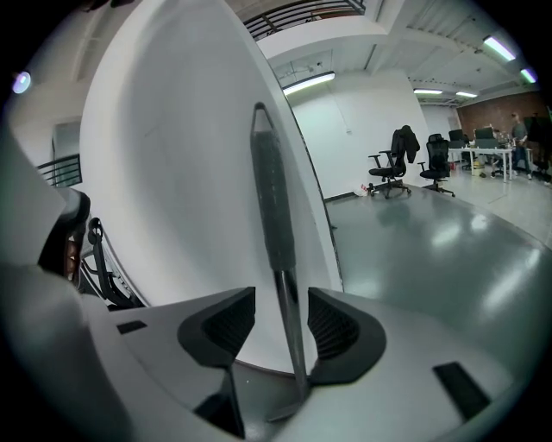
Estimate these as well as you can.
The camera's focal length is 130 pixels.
(1) Find the difference in distance from the camera, pixel (326, 148) versus pixel (393, 194).
Options: 0.57 metres | 1.25 metres
Solution: 0.57 metres
(2) What's the depth of pixel (339, 135) in this frame?
Options: 2.17 metres | 1.34 metres | 0.83 metres
Solution: 2.17 metres
(3) i need the depth for pixel (341, 174)
Options: 8.06 metres | 2.47 metres | 4.46 metres
Solution: 2.47 metres
